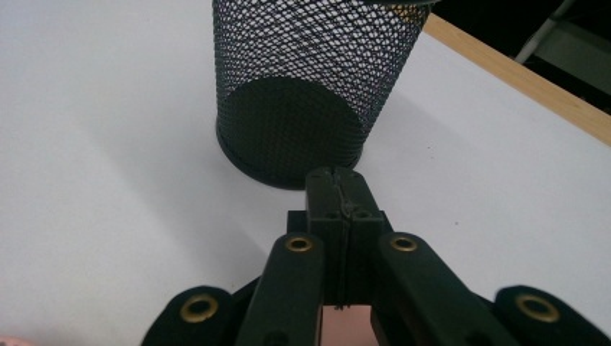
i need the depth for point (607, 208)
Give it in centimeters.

19.2

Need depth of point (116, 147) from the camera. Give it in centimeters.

15.2

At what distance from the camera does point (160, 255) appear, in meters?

0.125

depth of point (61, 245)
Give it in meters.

0.120

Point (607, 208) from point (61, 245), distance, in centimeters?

29.0

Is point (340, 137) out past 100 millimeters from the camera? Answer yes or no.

Yes

